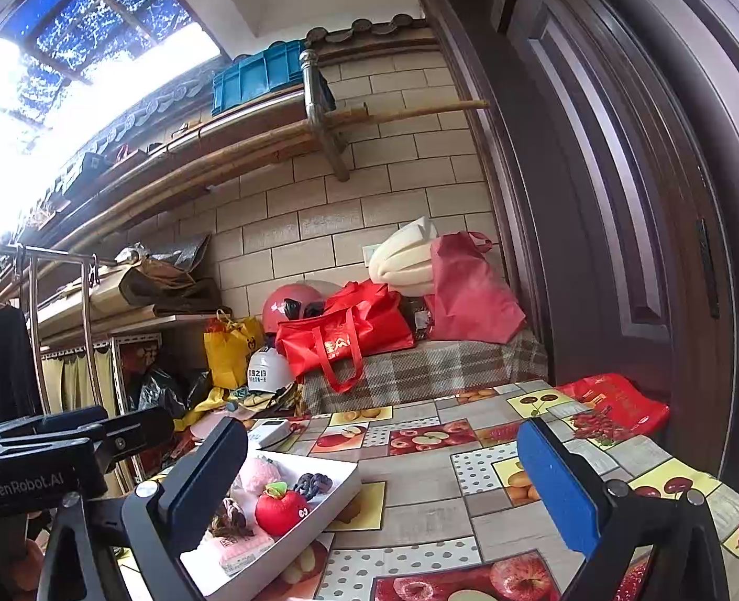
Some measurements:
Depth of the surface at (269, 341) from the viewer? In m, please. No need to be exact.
1.09
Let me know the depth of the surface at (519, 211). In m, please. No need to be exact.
0.91
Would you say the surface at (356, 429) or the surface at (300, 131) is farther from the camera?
surface at (300, 131)
